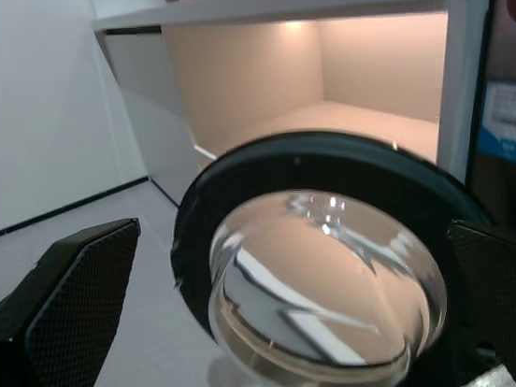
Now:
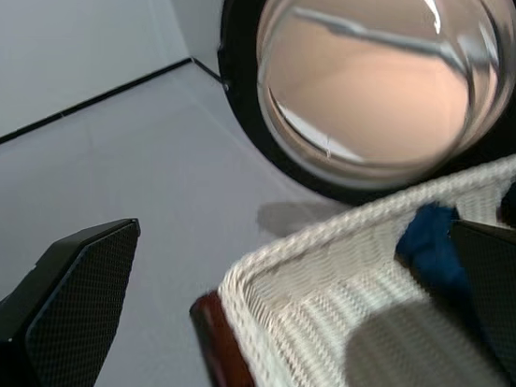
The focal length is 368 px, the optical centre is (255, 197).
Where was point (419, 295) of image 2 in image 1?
out of view
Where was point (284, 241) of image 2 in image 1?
out of view
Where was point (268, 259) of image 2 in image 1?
out of view
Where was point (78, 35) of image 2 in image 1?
[32, 155]
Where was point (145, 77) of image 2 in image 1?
[99, 194]
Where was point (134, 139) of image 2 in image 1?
hidden
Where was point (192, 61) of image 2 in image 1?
[149, 180]
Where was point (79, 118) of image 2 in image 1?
[24, 236]
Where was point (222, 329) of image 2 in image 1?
out of view
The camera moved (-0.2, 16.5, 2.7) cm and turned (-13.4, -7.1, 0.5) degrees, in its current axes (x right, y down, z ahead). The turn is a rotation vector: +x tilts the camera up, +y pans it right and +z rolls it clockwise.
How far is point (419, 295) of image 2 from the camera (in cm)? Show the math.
Match in image 1: out of view, so can't triangulate
Depth by eye ≈ 33.6 cm
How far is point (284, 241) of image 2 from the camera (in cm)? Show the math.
Match in image 1: out of view, so can't triangulate
Depth by eye ≈ 32.4 cm
